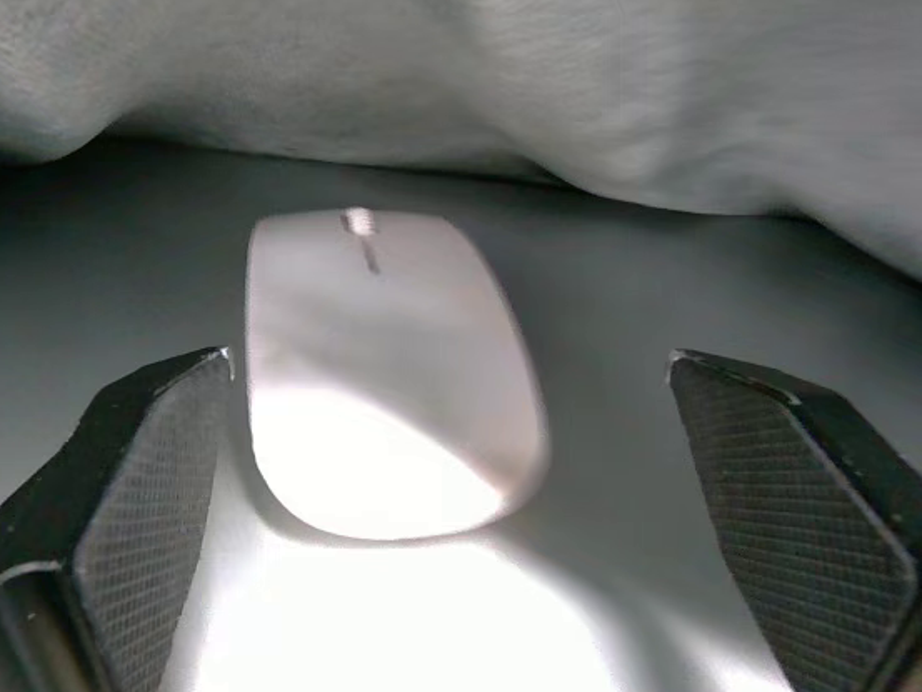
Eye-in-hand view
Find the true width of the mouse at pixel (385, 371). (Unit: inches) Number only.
2.2
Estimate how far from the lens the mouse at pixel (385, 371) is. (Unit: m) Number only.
0.124
